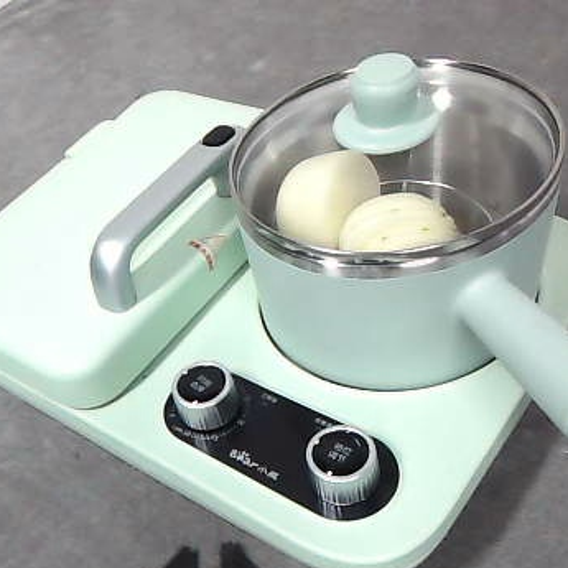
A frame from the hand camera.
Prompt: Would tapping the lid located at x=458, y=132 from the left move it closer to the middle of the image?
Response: no

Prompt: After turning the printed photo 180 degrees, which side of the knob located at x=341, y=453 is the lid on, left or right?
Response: left

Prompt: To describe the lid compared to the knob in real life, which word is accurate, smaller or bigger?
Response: bigger

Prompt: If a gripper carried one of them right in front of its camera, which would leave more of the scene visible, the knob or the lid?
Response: the knob

